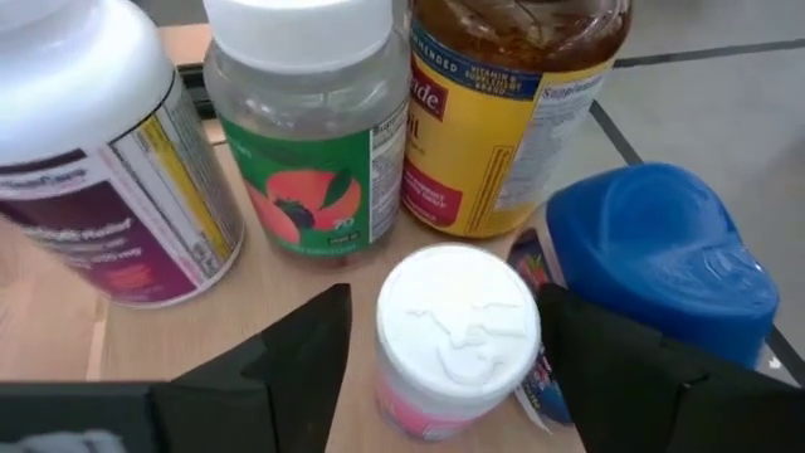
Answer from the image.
If a reach ended at the bottle at [116, 195] instead of the pale round cap at [289, 37], which way must the arm go to fix it, left or right? Right
Which direction should the pale round cap at [289, 37] be nudged, right or left, to bring it sideways toward the bottle at [116, 195] in the picture? Left
To drag a selection box from the center of the pale round cap at [289, 37] to the center of the bottle at [116, 195] in top-origin pixel coordinates, would the y displacement be positive or negative? Positive
If y coordinates were measured upward from the bottom edge of the photo, which of the pale round cap at [289, 37] or the bottle at [116, 195] would have the larger y? The pale round cap
